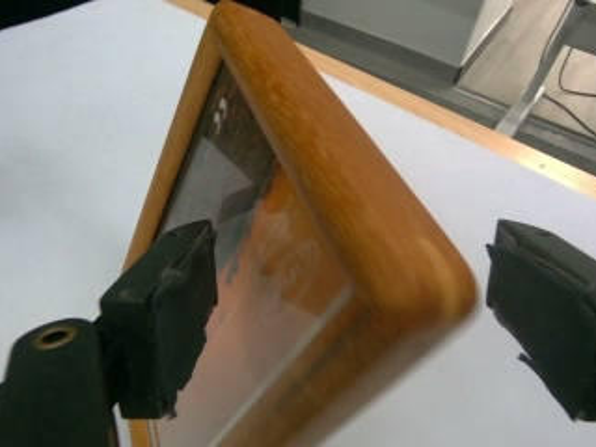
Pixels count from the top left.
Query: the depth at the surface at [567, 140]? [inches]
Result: ~59.4 in
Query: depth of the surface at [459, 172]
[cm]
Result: ~32.3 cm
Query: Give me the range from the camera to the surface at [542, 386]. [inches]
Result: ~8.4 in
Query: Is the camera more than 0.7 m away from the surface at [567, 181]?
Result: No
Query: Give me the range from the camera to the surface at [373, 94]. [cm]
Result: ~40.7 cm
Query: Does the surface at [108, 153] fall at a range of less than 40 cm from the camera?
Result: Yes
